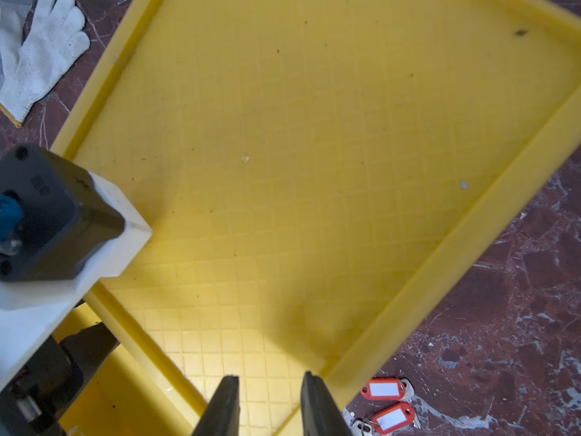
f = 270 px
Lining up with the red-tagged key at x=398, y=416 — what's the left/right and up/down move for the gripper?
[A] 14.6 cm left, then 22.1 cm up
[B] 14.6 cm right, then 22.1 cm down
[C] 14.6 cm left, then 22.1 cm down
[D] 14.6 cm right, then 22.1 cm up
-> B
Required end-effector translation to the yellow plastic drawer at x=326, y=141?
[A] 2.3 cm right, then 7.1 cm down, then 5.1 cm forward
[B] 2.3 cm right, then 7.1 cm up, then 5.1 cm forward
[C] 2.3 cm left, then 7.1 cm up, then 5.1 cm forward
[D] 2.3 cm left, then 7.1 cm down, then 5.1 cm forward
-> B
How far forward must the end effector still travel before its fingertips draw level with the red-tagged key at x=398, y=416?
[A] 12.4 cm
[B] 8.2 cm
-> A
